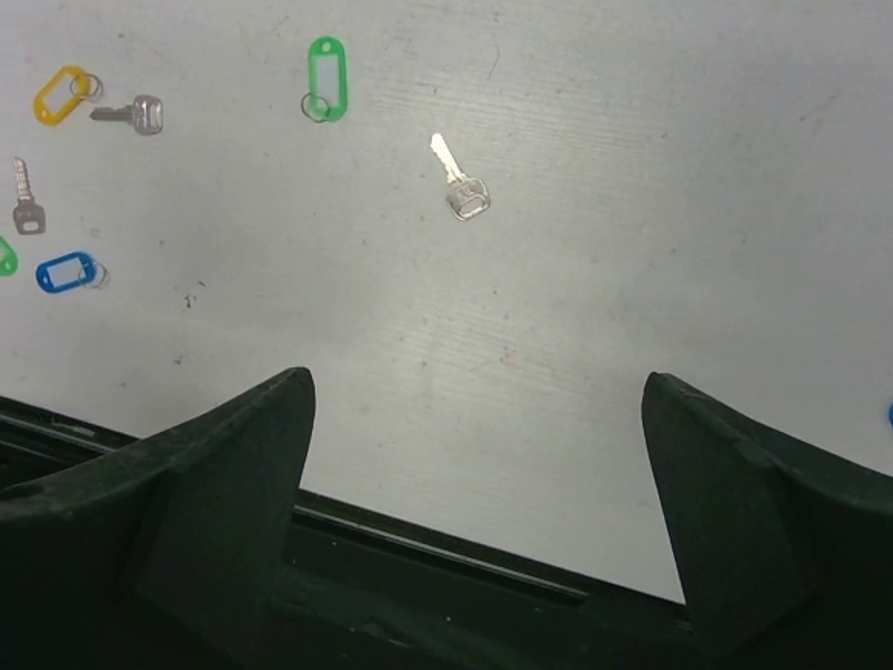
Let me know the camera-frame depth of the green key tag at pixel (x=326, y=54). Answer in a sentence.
The distance from the camera to the green key tag at pixel (x=326, y=54) is 35.9 cm.
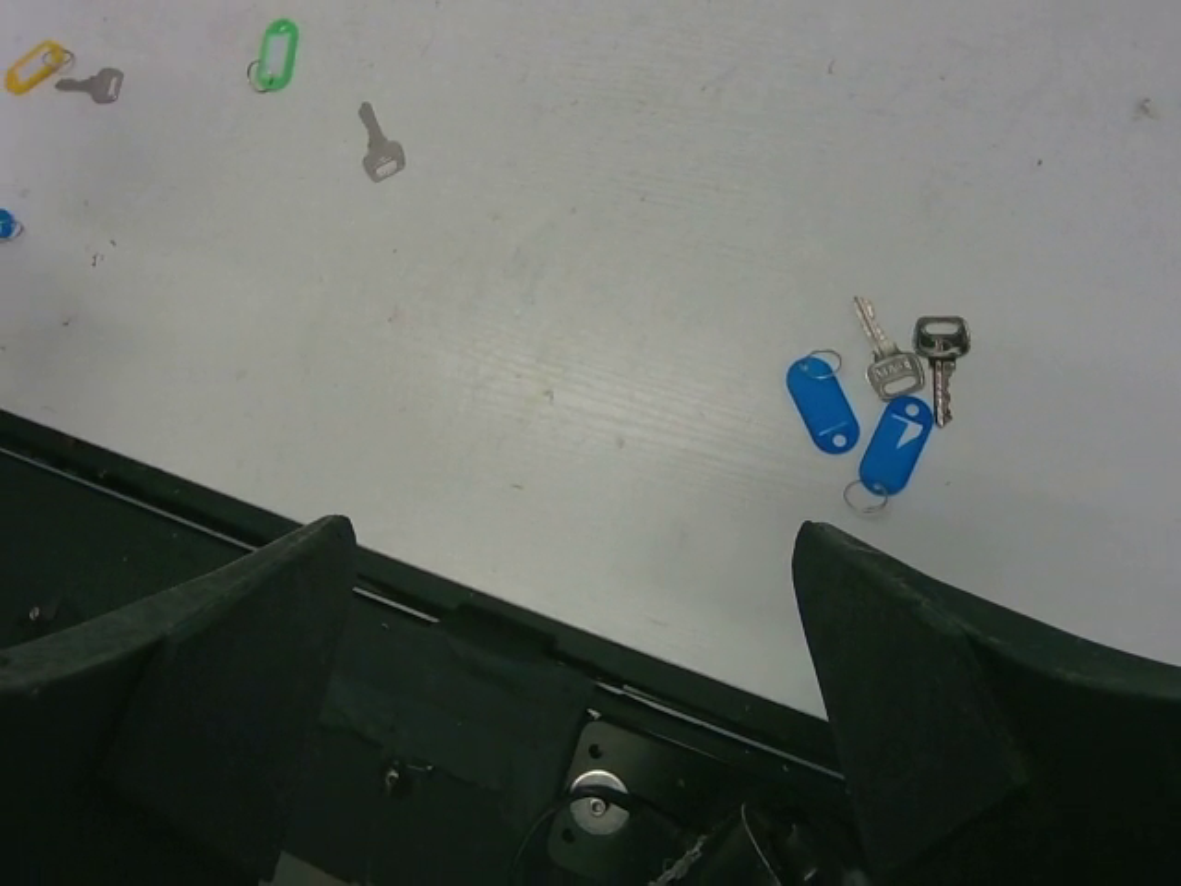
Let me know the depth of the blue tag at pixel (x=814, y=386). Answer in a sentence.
The distance from the camera to the blue tag at pixel (x=814, y=386) is 34.6 cm.
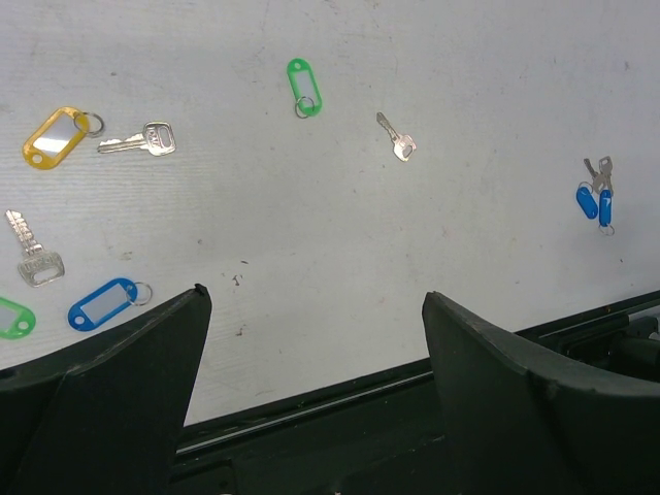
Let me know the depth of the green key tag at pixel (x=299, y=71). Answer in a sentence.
The distance from the camera to the green key tag at pixel (x=299, y=71) is 34.4 cm.
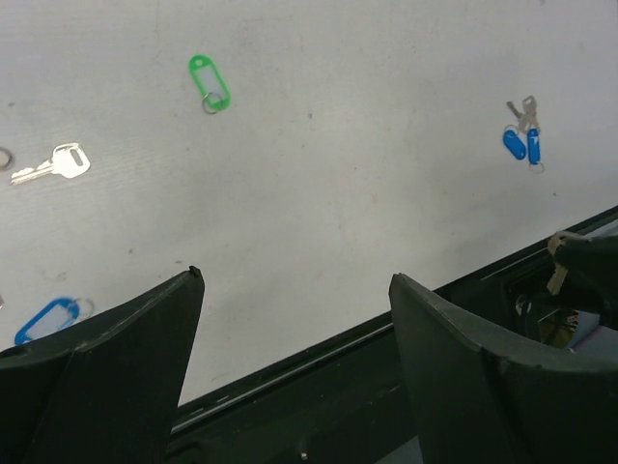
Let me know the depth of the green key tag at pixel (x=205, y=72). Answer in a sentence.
The distance from the camera to the green key tag at pixel (x=205, y=72) is 32.7 cm.
